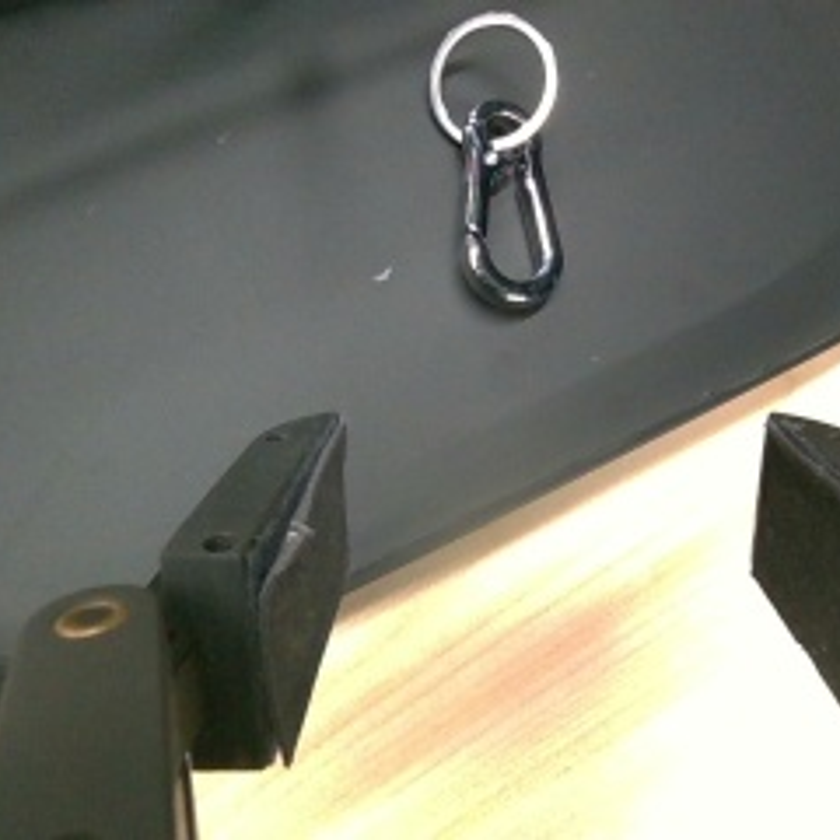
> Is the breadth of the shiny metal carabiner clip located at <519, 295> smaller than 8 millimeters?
No.
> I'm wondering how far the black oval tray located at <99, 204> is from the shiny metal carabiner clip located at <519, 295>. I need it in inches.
Approximately 3.7 inches.
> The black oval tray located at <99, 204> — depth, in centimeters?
Approximately 16.5 centimeters.
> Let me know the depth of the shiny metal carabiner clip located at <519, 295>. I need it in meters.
Approximately 0.173 meters.
